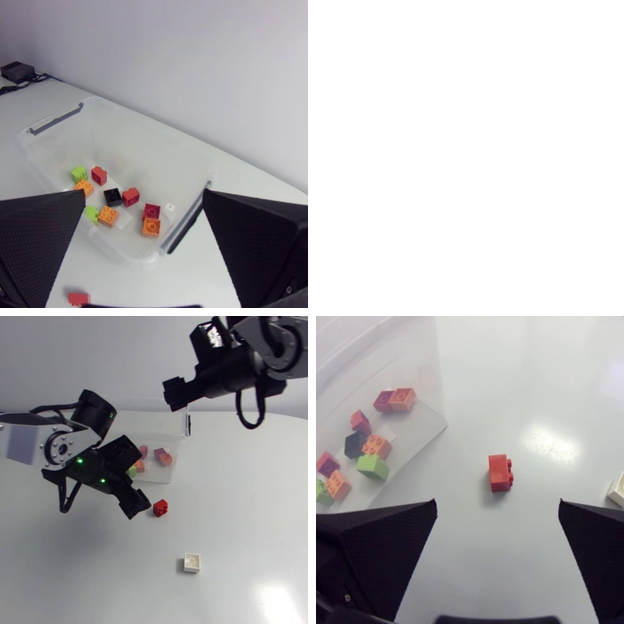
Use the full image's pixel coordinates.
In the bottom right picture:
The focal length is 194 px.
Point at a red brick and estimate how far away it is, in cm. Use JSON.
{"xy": [500, 473], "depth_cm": 19.5}
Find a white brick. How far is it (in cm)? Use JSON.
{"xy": [623, 490], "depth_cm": 19.3}
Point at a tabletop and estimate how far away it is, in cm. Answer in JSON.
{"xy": [574, 385], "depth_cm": 29.7}
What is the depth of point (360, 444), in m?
0.145
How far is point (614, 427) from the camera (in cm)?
25.8
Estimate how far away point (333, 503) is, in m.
0.148
